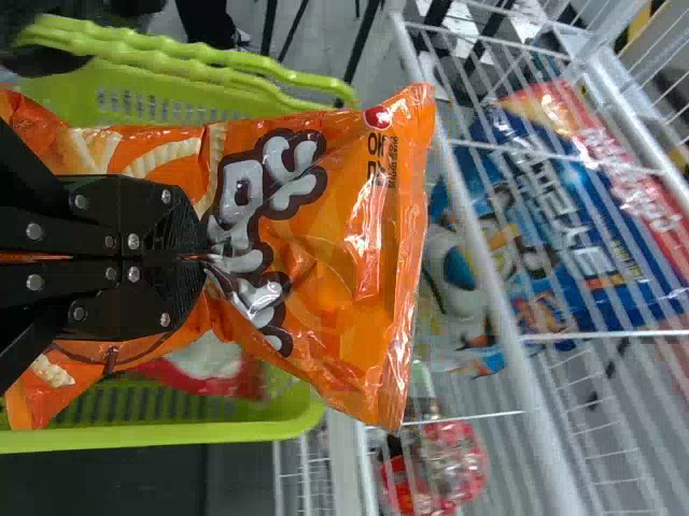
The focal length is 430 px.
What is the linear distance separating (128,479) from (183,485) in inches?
3.07

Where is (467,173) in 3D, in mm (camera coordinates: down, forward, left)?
(-92, 476, -133)

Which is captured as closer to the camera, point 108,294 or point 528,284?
point 108,294

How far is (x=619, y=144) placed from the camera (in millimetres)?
422

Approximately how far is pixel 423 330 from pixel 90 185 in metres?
0.446

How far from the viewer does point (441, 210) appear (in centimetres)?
51.0

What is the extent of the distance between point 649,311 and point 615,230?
0.251ft

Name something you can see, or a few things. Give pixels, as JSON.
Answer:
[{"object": "orange bag", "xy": [334, 216]}]

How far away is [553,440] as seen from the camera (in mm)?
212

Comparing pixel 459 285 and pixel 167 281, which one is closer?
pixel 167 281

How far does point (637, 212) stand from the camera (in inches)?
15.31

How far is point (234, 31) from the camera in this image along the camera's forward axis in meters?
1.768

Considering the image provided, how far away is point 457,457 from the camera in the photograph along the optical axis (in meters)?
0.535

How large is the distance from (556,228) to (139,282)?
372 mm

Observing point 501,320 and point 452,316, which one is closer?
point 501,320

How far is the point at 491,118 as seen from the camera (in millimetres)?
453

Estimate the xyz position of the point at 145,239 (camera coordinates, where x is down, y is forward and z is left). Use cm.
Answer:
(-0.5, 13.9, 6.7)

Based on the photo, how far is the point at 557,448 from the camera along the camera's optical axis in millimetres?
209
